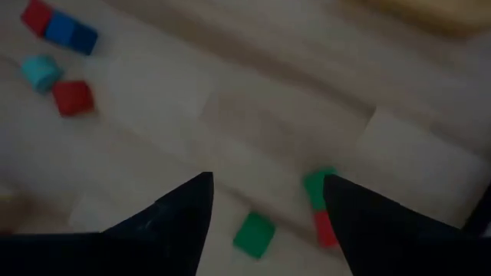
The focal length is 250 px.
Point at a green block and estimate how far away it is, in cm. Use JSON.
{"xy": [255, 234], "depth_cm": 23.8}
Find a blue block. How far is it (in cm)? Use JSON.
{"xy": [72, 34], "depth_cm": 25.7}
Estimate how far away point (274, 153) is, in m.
0.253
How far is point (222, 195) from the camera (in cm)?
26.1
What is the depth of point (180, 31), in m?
0.269
